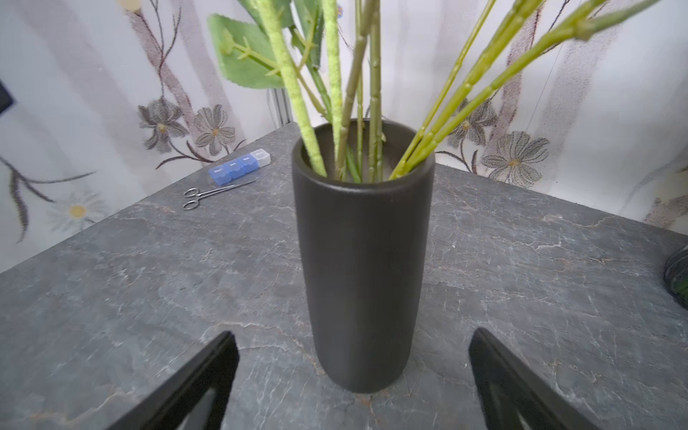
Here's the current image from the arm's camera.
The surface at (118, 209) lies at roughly 19 inches from the camera.
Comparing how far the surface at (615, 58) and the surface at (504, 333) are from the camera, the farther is the surface at (615, 58).
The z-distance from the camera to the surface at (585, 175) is 16 inches.
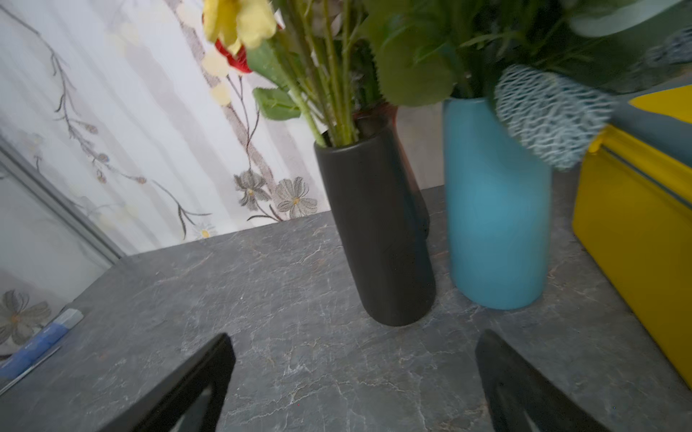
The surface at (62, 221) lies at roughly 25 inches from the camera.
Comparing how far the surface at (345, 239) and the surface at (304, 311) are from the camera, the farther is the surface at (304, 311).
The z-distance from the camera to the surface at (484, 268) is 10 inches.
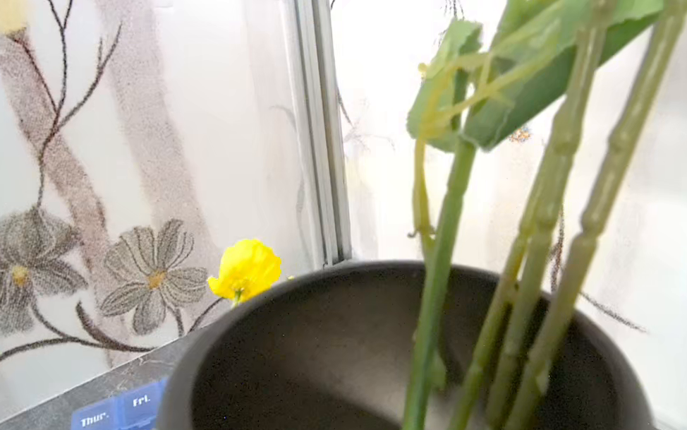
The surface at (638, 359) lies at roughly 13 inches from the camera.
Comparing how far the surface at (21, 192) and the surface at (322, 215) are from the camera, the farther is the surface at (322, 215).
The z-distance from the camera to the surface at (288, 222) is 23 inches.
